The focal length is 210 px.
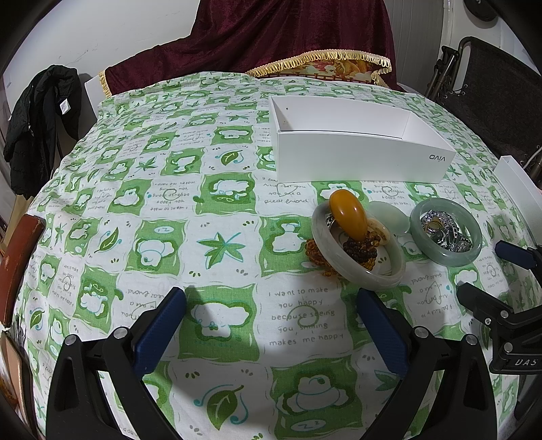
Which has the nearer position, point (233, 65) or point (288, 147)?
point (288, 147)

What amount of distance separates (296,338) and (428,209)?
0.155m

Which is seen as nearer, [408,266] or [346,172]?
[408,266]

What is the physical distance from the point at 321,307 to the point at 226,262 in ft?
0.205

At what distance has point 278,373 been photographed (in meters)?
0.086

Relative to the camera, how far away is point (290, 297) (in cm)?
11.2

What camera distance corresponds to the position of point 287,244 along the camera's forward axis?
133 millimetres

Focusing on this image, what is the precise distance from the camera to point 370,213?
0.487 ft

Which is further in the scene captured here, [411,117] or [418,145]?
[411,117]

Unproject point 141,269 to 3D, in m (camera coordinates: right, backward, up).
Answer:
(-0.087, -0.118, -0.026)

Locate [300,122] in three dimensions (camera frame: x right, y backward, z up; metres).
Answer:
(0.033, -0.213, 0.122)

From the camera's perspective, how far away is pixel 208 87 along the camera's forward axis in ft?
1.139

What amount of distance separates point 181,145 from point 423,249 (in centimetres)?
25.3

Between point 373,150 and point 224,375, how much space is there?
0.182 metres

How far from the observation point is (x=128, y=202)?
0.506ft

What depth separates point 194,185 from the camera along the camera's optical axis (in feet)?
0.537

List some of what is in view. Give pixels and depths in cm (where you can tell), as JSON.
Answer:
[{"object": "pale jade bangle", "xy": [356, 267]}, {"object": "amber oval stone", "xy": [347, 211], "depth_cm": 11.3}]

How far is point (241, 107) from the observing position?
26.4 cm
